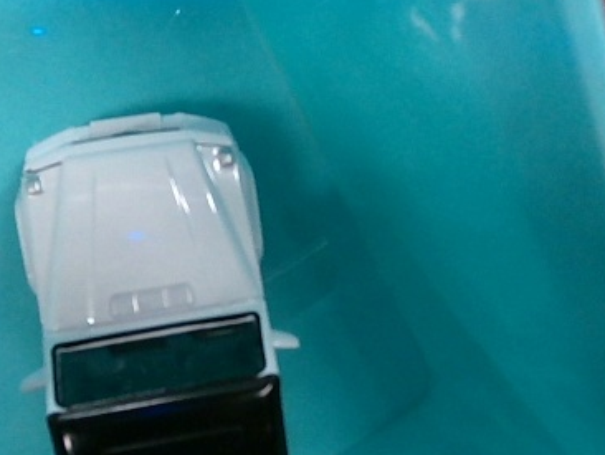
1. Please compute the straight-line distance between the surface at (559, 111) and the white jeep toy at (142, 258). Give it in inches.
Around 3.2 inches.
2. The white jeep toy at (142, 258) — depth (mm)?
Around 129 millimetres.
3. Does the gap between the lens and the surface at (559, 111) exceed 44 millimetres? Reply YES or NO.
YES.
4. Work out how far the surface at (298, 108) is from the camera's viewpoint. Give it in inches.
Around 6.6 inches.
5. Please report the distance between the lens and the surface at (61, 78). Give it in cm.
Around 14.8 centimetres.
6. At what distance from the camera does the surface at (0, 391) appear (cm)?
Around 16.6 centimetres.
